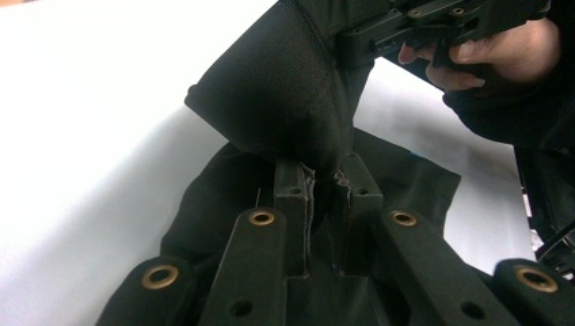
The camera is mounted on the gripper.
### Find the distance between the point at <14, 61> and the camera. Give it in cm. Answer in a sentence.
The point at <14, 61> has a depth from the camera of 20.8 cm.

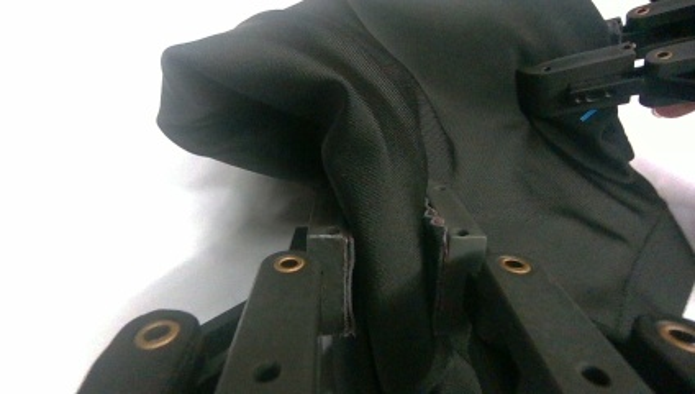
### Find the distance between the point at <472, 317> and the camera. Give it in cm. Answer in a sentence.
The point at <472, 317> has a depth from the camera of 7.5 cm.

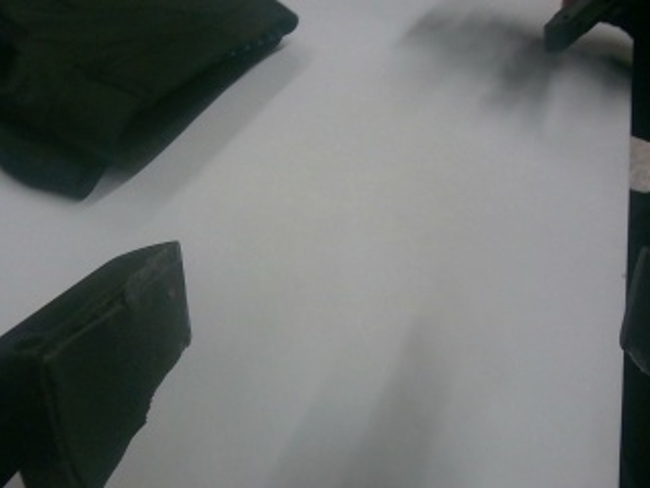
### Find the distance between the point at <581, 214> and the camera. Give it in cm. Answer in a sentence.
The point at <581, 214> has a depth from the camera of 23.7 cm.

